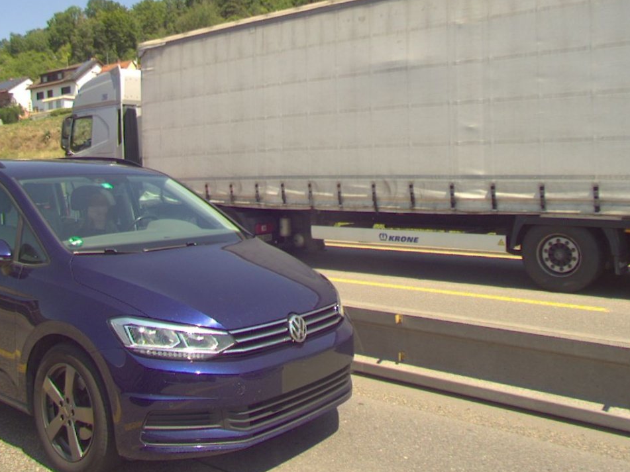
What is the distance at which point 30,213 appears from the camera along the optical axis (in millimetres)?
5570

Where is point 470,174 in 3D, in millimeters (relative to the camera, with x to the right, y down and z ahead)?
(1988, -787, 8757)

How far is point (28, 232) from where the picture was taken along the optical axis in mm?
5516

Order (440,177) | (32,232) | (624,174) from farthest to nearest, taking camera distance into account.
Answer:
1. (440,177)
2. (624,174)
3. (32,232)

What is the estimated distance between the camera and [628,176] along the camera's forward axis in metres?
7.69

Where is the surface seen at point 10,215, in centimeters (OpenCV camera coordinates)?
(-275, -17, 576)

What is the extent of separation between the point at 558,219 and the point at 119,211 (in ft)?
18.2

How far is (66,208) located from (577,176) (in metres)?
5.74

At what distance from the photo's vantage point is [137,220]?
17.2ft

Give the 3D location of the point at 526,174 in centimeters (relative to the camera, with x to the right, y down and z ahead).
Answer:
(256, -75, 833)

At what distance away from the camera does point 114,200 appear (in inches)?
208

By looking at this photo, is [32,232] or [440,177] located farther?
[440,177]

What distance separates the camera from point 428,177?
358 inches

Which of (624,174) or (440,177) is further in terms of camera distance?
(440,177)

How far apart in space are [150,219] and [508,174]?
4.92m

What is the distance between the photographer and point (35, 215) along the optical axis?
5631 millimetres

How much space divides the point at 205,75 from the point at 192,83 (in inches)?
14.9

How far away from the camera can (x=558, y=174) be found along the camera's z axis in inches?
319

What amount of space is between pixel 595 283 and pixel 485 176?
178 centimetres

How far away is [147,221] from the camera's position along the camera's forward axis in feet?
16.9

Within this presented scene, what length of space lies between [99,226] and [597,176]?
18.8 feet

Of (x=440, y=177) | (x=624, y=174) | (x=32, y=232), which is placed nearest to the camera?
(x=32, y=232)
